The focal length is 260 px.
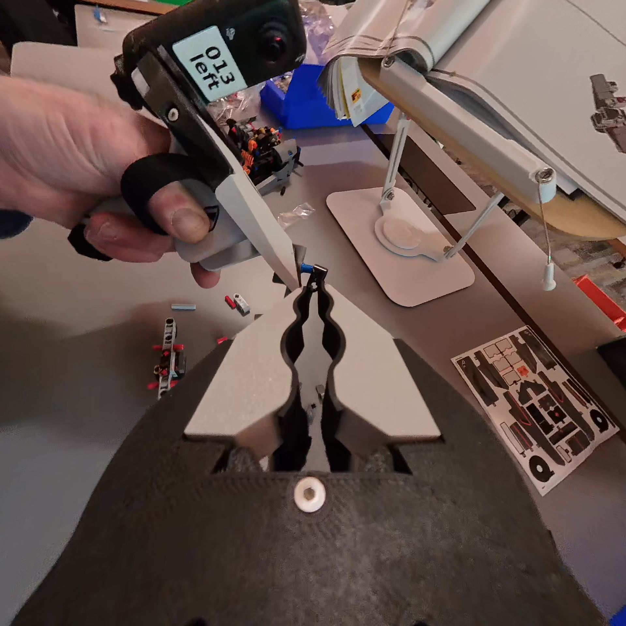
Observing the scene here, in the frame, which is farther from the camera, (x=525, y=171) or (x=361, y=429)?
(x=525, y=171)

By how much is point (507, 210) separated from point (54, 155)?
2.920m

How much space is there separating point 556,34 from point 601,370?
39.4 cm

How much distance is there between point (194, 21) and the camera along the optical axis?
0.493 feet

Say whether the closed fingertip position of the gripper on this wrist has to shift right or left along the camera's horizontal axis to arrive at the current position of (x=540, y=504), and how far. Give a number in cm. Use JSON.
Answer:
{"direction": "right", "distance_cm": 22.0}

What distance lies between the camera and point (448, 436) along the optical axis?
6.4cm

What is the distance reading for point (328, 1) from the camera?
11.557ft

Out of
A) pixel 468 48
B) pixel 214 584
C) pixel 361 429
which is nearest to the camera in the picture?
pixel 214 584

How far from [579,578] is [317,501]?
13.82 inches

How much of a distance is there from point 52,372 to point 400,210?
0.479 m

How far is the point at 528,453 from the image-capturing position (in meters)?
0.278

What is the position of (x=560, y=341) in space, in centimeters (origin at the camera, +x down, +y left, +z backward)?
(4.1, -35.3, -37.4)

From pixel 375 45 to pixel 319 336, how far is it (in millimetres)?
316

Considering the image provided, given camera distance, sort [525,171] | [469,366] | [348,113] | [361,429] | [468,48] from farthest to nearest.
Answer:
[348,113] > [469,366] > [468,48] > [525,171] > [361,429]

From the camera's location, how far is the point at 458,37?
0.242 meters

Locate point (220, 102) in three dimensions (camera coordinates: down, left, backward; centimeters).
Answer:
(-36.9, 16.3, -46.0)

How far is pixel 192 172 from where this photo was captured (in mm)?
137

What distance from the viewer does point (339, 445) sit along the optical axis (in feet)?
0.794

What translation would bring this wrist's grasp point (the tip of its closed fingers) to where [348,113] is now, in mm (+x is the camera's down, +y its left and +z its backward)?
(-306, -57, -271)

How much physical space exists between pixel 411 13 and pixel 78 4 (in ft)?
5.904

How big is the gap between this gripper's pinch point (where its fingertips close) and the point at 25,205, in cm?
17.5

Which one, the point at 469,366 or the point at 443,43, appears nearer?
the point at 443,43

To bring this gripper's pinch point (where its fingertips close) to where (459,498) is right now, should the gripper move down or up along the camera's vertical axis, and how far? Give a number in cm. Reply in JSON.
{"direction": "down", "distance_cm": 5.2}

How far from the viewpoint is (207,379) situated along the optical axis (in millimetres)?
78

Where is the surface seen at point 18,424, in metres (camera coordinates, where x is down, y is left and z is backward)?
(0.085, 0.224, -0.200)

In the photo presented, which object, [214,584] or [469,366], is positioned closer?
[214,584]

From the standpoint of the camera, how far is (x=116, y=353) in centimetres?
24.0
